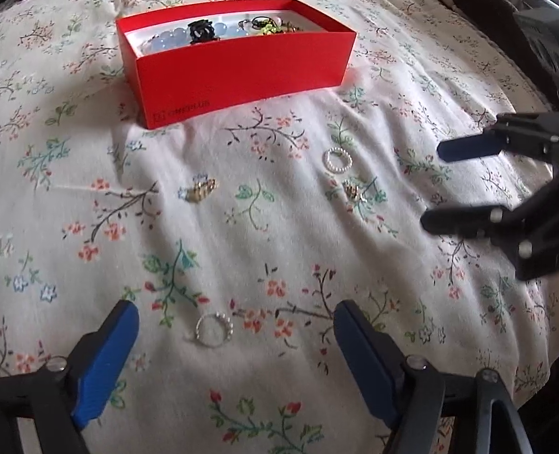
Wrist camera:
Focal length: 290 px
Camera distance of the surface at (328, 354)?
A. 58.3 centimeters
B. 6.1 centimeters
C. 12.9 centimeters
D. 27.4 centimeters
C
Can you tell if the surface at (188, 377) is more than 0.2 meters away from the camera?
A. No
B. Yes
A
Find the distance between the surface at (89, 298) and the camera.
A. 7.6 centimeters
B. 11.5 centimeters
B
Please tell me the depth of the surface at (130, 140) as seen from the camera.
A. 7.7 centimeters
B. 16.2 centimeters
B
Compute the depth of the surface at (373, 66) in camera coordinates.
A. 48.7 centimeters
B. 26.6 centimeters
B
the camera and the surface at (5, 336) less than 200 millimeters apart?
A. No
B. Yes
B
